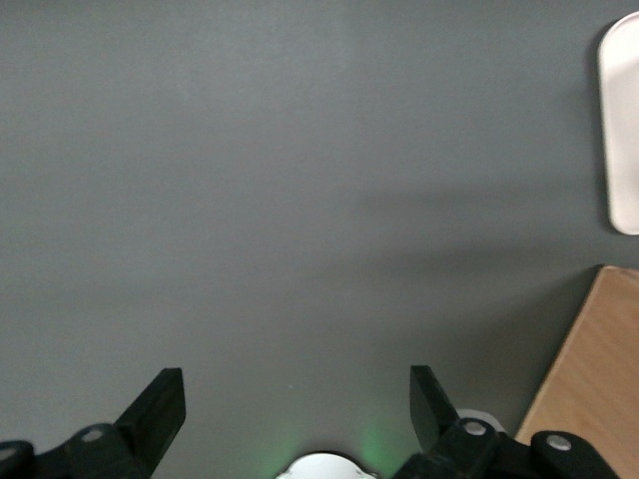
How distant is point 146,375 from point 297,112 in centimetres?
50.6

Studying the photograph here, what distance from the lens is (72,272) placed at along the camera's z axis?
60.1cm

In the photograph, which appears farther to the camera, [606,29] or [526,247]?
[526,247]

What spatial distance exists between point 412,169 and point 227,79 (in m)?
0.263

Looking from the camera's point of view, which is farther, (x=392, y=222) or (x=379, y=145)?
(x=392, y=222)

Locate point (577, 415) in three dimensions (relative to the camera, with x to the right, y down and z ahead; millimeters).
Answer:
(336, 225, 506)

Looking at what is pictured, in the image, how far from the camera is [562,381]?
0.549m

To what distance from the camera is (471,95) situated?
0.471 meters

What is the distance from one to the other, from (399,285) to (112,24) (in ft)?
1.663

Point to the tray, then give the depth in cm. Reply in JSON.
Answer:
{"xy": [621, 129], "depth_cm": 47.0}

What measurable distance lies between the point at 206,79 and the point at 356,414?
22.15 inches

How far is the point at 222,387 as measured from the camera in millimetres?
657

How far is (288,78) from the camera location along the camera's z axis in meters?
0.480

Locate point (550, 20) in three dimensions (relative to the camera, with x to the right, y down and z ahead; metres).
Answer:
(0.260, -0.255, 0.438)

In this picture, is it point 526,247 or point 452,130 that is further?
point 526,247

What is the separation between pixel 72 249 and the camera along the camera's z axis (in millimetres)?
587

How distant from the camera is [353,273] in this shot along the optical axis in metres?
0.565

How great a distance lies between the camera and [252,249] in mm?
564
